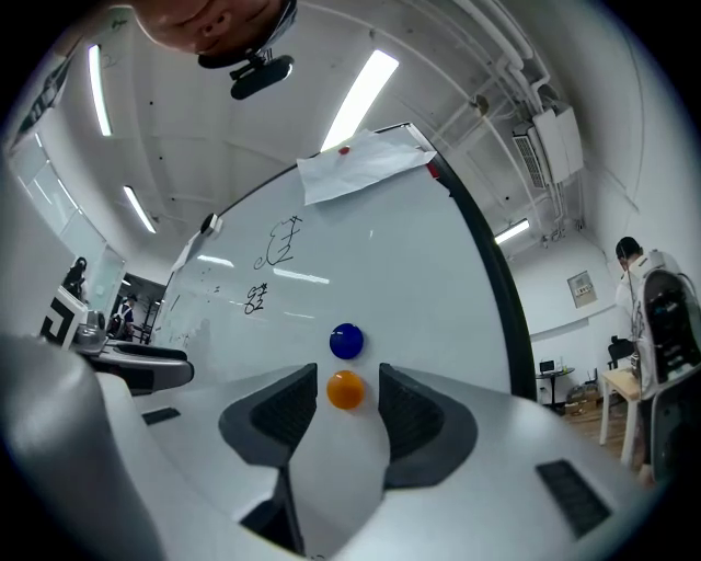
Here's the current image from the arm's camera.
<question>Checking: how far is pixel x=244, y=363 from my camera right now, in metres? Number only.</question>
<answer>0.169</answer>
<question>Tell which is farther away: pixel x=374, y=339 or pixel x=334, y=317.</question>
<answer>pixel x=334, y=317</answer>
<question>Estimate the camera's range to pixel x=314, y=329. (in metres) Number only.</question>
<answer>0.153</answer>
<question>Pixel x=284, y=186 — depth, in metres? Number only.</question>
<answer>0.372</answer>
<question>From where the camera is, is pixel x=496, y=345 the more distant one compared to pixel x=275, y=276?</question>
<answer>No</answer>
